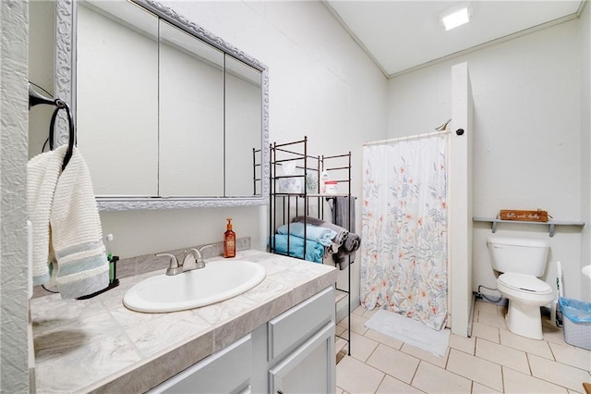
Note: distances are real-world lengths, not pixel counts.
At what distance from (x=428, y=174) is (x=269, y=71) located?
1602 mm

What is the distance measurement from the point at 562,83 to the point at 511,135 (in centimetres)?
56

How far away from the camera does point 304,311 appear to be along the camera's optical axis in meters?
0.92

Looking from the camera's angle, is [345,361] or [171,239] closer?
[171,239]

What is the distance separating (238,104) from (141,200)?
706 millimetres

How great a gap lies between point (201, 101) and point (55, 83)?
52 centimetres

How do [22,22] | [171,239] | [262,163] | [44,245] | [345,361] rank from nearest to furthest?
[22,22] → [44,245] → [171,239] → [262,163] → [345,361]

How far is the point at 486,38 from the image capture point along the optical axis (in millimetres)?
2449

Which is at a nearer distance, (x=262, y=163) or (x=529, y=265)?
(x=262, y=163)

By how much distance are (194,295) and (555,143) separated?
3262mm

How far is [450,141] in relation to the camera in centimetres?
206

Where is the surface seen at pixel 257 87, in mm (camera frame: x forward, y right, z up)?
(1405, -224, 640)

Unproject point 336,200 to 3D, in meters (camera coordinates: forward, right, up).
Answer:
(1.86, 0.32, -0.03)

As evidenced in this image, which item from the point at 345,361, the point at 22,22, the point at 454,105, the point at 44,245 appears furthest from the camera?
the point at 454,105

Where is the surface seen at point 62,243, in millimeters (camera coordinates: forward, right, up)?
(486, -472, -94)

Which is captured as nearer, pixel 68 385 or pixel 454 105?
pixel 68 385

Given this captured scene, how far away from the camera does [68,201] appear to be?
49cm

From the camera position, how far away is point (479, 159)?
103 inches

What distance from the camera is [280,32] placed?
1.62m

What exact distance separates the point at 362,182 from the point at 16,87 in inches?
97.4

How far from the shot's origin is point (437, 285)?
6.85 feet

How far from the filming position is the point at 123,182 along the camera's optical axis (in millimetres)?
921

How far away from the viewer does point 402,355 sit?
5.67ft
